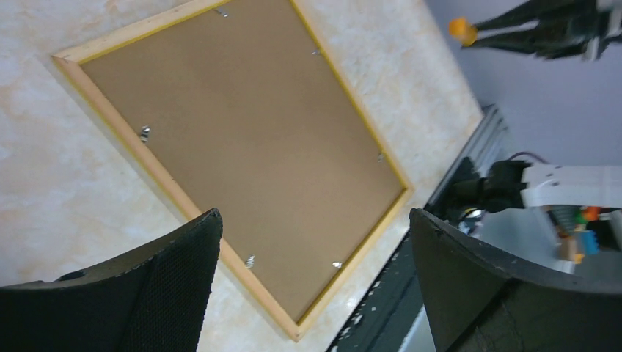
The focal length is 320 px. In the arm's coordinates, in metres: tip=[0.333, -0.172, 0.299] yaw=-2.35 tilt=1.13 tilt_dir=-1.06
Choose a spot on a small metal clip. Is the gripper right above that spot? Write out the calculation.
Small metal clip: pixel (145, 130)
Where the gripper would land: (200, 228)
Gap right in the image ≈ -0.071 m
Gap up in the image ≈ 0.111 m
Image right, in the arm's axes = (cos(yaw), sin(yaw)) = (cos(-2.35), sin(-2.35)) = (-0.703, -0.711)
Image up, in the arm's axes = (-sin(yaw), cos(yaw)) = (0.711, -0.703)
Move = gap right × image right + gap up × image up = -0.071 × (-0.703, -0.711) + 0.111 × (0.711, -0.703) = (0.129, -0.028) m
Goal = tip + move = (0.333, -0.172) + (0.129, -0.028) = (0.462, -0.200) m
Distance to move = √(0.129² + (-0.028)²) = 0.132 m
Lined up (within 0.02 m)? 0.132 ≥ 0.02, so no
